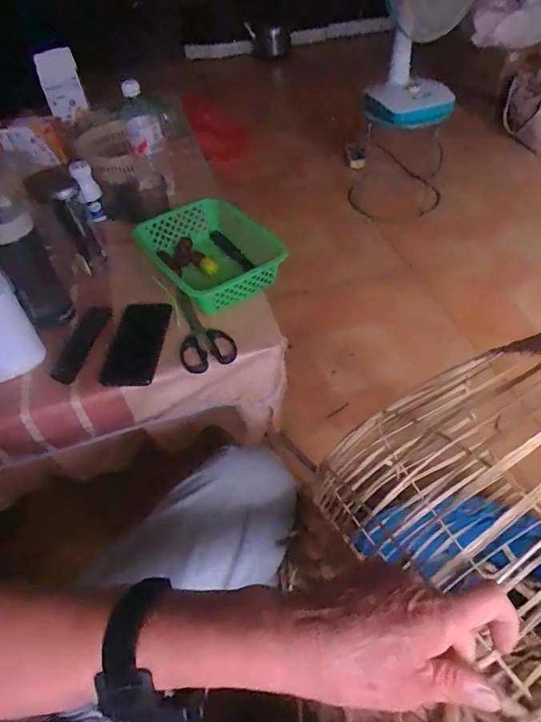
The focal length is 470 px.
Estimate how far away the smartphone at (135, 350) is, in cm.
69.7
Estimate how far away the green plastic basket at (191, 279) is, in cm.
79.0
